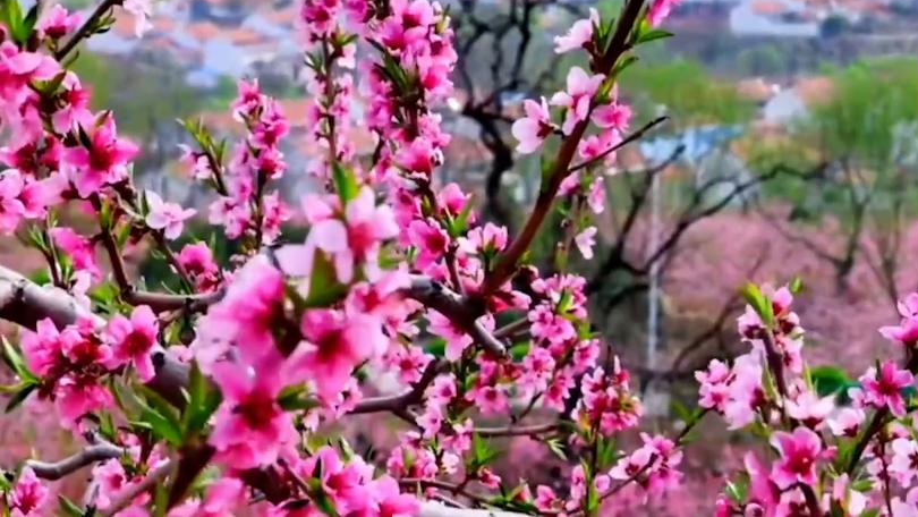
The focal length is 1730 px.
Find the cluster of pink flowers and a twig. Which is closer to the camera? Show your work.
Cluster of pink flowers: pixel (248, 170), depth ≈ 164.3 cm
Twig: pixel (566, 150), depth ≈ 120.6 cm
Depths: 120.6 < 164.3
Answer: twig
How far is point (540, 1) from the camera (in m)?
2.462
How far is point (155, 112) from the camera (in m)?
2.411
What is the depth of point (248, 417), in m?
1.035
